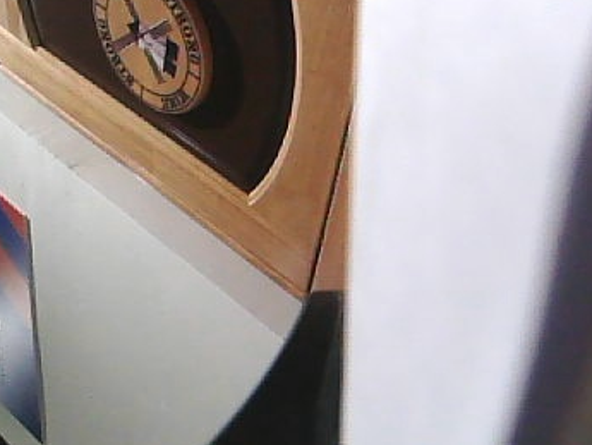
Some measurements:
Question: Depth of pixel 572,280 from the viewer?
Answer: 2.9 in

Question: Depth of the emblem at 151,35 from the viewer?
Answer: 34.9 in

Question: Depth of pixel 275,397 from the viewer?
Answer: 3.5 in

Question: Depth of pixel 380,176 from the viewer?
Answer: 2.4 in

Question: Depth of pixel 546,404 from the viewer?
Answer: 2.5 in

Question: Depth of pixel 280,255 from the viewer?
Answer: 38.1 in

